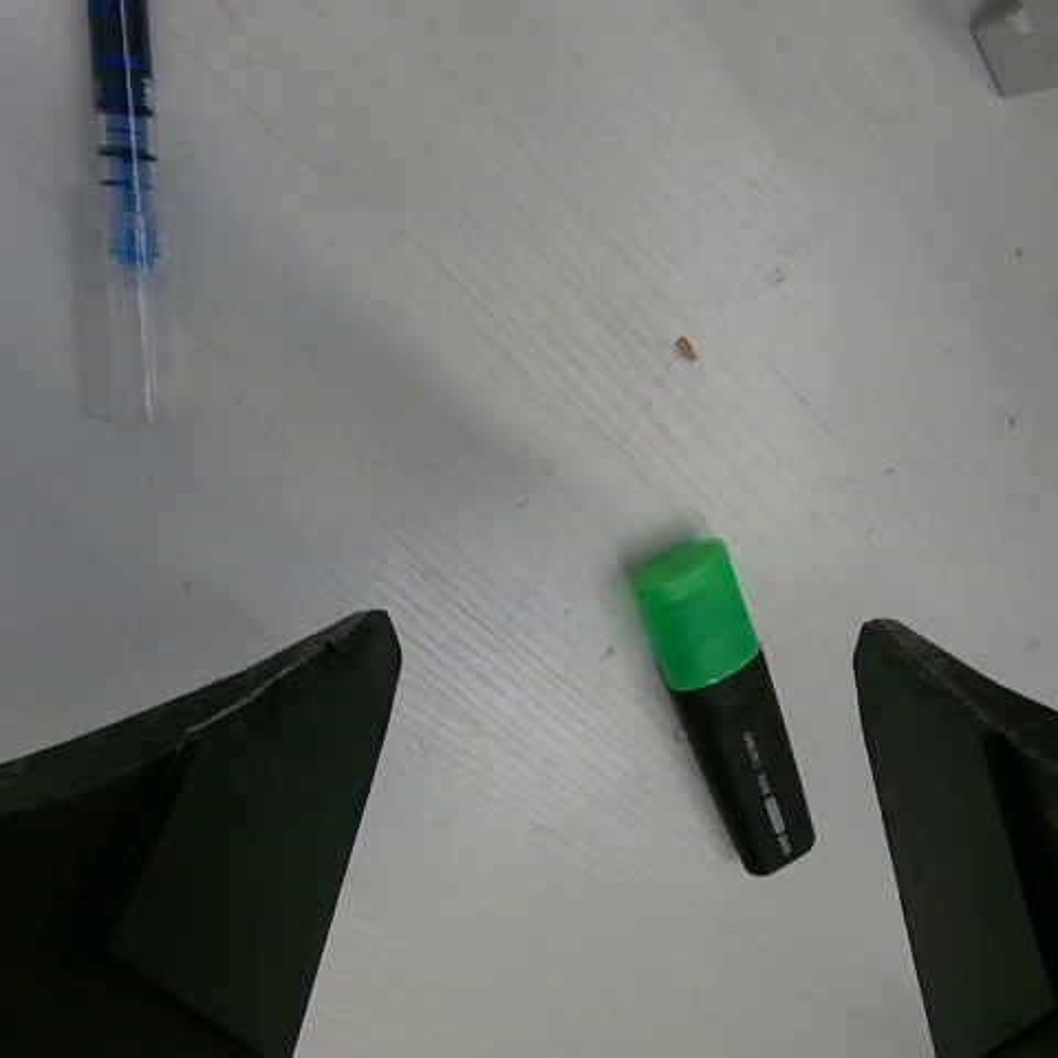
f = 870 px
To grasp the green highlighter, what opening width is needed (mm)? Leave out the unit. 26
Give me the range from the camera to the green highlighter. (in mm) Leave out the unit. 218
